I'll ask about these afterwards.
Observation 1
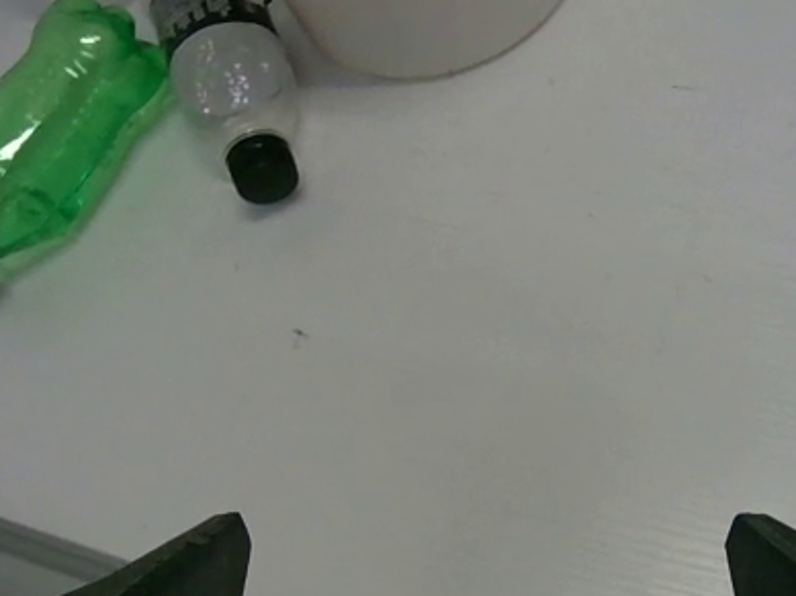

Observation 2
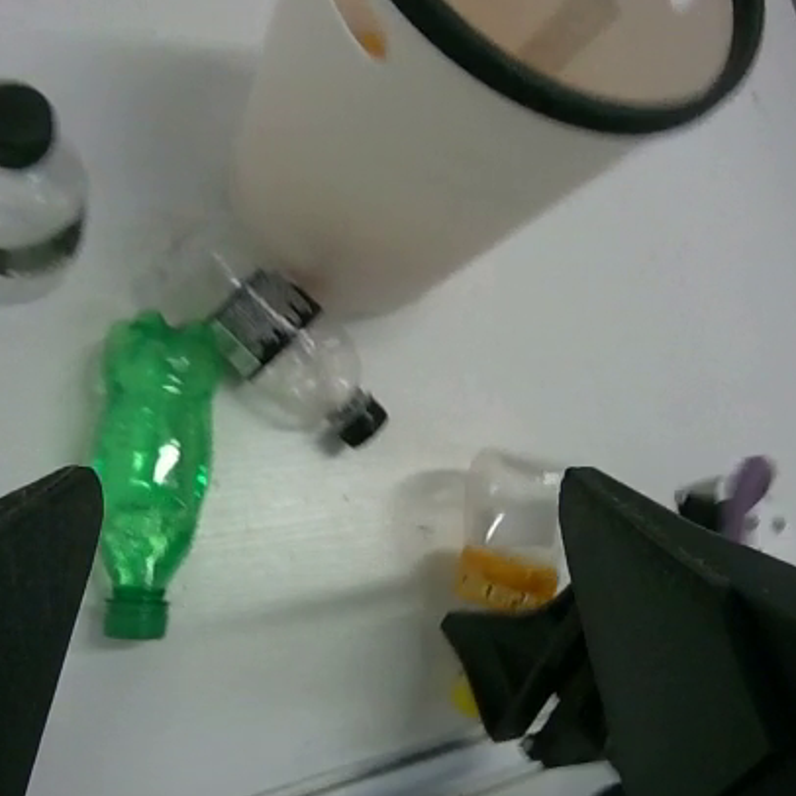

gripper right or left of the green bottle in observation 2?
right

